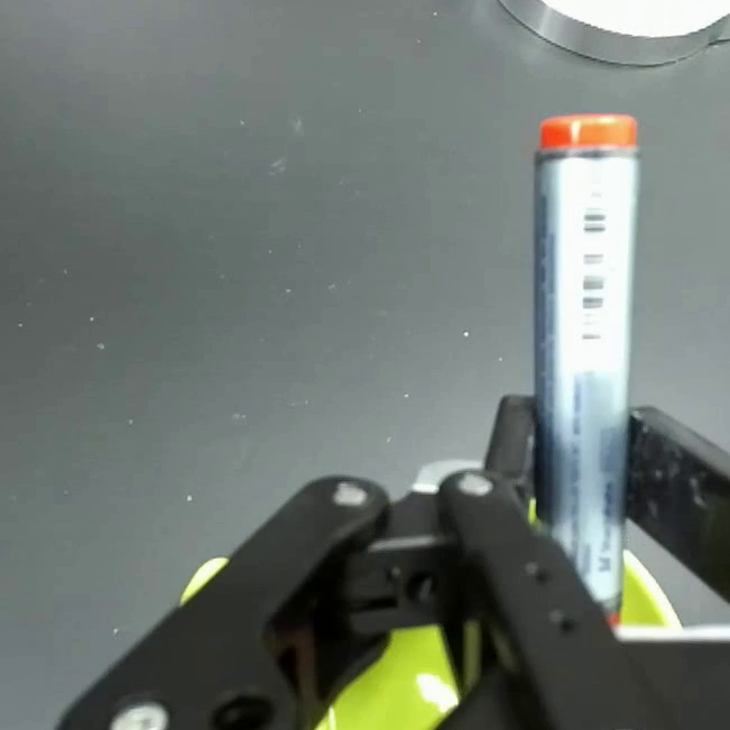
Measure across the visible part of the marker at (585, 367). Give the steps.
True span: about 1.7 cm
Opposite edges: (536, 367), (627, 367)
Span in the image = 627 - 536 = 91 px
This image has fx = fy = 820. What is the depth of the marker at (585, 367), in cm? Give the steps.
Depth = focal length * true span / span in the image = 820 * 1.7 / 91 = 15.3 cm
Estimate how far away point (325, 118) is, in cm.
38.5
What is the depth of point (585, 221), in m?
0.145
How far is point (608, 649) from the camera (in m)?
0.083
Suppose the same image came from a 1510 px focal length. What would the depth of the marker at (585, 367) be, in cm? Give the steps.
Depth = focal length * true span / span in the image = 1510 * 1.7 / 91 = 28.2 cm
